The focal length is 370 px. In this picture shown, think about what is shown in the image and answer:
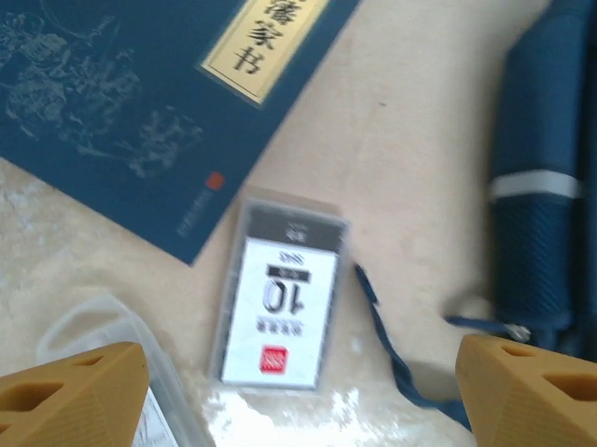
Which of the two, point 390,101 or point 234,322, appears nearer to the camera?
point 234,322

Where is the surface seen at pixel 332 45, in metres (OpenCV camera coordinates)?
(0.019, -0.087, 0.178)

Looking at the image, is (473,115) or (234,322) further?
(473,115)

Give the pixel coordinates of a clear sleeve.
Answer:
[281,312]

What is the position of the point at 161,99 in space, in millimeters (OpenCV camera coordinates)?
(-58, -53, 157)

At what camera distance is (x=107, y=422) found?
7.7cm

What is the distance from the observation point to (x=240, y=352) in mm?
164

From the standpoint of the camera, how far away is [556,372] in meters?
0.07

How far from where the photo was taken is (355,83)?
195mm

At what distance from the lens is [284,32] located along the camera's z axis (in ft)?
0.57

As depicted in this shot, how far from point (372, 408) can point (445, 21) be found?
225 mm

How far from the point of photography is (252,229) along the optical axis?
0.550ft

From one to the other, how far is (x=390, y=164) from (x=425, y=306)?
0.274 ft

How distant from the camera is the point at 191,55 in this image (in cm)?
16.1

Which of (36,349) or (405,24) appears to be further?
(405,24)

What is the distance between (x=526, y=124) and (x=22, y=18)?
235mm

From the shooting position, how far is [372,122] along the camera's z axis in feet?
0.65

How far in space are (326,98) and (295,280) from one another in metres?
0.10
